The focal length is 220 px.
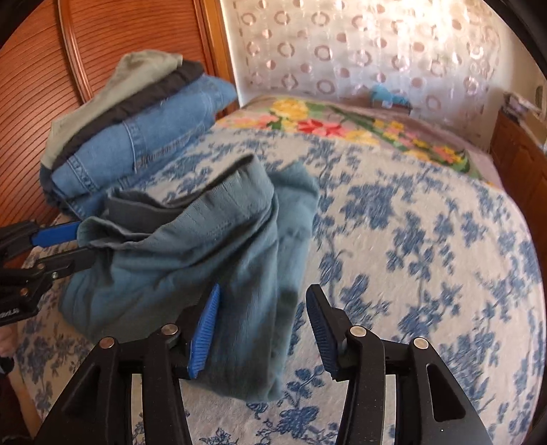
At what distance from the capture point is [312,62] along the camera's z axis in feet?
4.851

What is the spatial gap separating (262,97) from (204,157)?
3.815 feet

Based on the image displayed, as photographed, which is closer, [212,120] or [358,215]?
[358,215]

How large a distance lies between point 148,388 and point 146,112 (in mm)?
260

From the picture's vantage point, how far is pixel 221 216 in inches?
4.52

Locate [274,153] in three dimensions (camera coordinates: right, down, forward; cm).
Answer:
(0.1, -8.4, 25.9)

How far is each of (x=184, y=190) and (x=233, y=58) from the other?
2.157 m

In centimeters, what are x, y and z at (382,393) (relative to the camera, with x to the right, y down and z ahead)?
(3.1, 4.7, 4.2)

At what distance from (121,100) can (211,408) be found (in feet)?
0.980

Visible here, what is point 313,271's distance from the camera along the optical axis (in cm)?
14.9

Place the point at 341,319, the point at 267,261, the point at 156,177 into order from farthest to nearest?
the point at 156,177 → the point at 267,261 → the point at 341,319

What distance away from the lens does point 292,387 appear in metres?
0.098

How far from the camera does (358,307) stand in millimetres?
127

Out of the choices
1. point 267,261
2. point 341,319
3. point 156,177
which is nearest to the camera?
point 341,319

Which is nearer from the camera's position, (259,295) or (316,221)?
(259,295)

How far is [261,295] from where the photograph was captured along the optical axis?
0.103 meters

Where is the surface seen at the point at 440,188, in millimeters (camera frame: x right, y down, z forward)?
(186, -39, 193)

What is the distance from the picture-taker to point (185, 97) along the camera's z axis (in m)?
0.228

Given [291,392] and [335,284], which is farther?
[335,284]

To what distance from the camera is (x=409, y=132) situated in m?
0.860

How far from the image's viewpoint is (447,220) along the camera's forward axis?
164mm

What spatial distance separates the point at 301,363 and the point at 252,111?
3.791ft

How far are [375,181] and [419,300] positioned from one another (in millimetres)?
128
